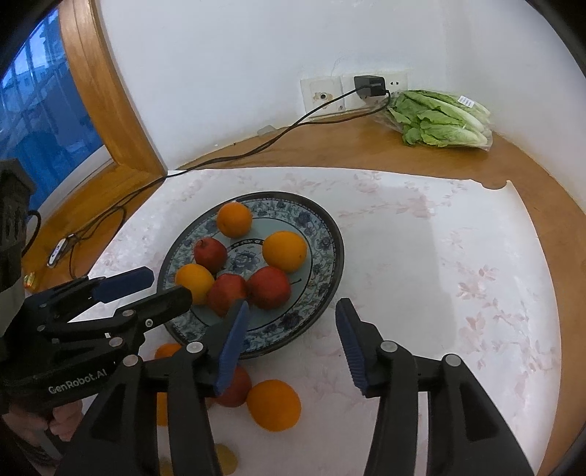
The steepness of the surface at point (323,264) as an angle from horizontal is 24°.
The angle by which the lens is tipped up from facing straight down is 44°.
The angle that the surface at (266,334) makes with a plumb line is 65°.
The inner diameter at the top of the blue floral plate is 16.3 cm.
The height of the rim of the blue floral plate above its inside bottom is 1.4 cm.
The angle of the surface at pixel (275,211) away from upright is 68°.
